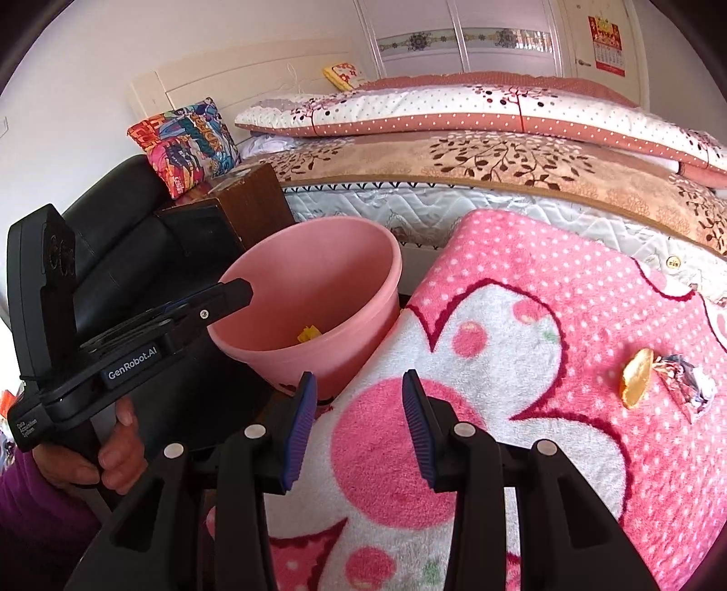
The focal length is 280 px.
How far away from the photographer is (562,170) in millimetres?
378

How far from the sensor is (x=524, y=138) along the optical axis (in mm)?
483

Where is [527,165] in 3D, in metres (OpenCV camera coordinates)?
(0.314, -0.269, 0.408)

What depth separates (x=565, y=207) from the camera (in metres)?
0.397

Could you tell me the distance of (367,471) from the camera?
0.536 feet

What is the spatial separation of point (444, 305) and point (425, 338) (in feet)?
0.123

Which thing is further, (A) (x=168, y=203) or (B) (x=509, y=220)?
(A) (x=168, y=203)

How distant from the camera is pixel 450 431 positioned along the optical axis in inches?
3.01

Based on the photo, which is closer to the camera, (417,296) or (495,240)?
(417,296)

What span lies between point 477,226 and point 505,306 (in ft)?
0.381

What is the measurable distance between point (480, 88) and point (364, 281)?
62.1cm

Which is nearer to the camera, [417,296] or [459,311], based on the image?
[459,311]

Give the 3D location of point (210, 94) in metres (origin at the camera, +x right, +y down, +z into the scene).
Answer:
(-0.660, -0.939, 0.821)

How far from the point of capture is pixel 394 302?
0.255 m

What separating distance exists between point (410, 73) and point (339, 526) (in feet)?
9.910

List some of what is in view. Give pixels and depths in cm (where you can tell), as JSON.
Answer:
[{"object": "crumpled foil wrapper", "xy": [686, 382]}, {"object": "pink spotted blanket", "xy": [523, 282], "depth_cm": 23.7}, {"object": "orange peel", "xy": [636, 378]}]

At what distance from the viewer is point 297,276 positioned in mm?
399

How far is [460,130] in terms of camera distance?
1.939ft
